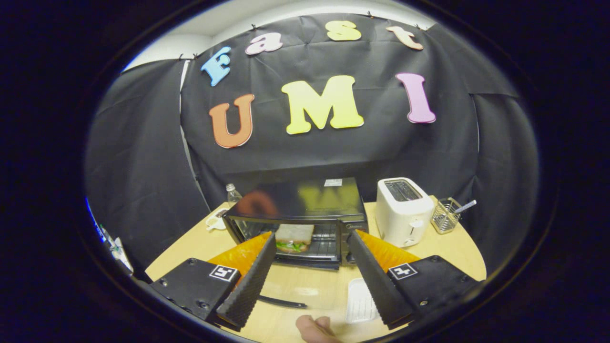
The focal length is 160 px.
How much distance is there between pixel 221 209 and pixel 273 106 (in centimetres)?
68.2

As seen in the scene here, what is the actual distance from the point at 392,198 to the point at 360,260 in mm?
320

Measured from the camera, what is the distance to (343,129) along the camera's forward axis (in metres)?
0.656

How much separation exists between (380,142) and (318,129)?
0.296m

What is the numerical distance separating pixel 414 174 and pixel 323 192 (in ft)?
1.831

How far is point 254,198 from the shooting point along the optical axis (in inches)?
16.35

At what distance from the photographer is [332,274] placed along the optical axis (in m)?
0.309

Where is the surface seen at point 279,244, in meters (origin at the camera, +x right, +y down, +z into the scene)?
(-0.079, 0.221, 0.385)

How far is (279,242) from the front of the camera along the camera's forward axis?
386 millimetres

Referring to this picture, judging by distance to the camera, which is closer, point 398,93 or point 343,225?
point 343,225

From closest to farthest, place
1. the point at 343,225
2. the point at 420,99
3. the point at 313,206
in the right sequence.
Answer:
the point at 343,225 → the point at 313,206 → the point at 420,99

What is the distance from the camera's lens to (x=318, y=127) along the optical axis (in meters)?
0.678

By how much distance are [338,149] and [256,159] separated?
1.389 feet

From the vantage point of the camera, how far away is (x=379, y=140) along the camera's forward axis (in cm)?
63.4

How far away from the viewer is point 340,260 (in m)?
0.321

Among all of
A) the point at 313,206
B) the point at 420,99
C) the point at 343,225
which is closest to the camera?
the point at 343,225

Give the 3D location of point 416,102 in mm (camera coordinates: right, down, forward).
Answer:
(518, -395, 512)

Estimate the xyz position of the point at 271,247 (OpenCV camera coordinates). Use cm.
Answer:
(-3.3, 7.4, 12.3)

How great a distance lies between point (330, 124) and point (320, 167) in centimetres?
23.6

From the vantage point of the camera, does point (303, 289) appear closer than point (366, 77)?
Yes

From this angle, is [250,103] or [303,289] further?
[250,103]

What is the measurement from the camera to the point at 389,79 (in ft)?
1.709

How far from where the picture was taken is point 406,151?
0.615m
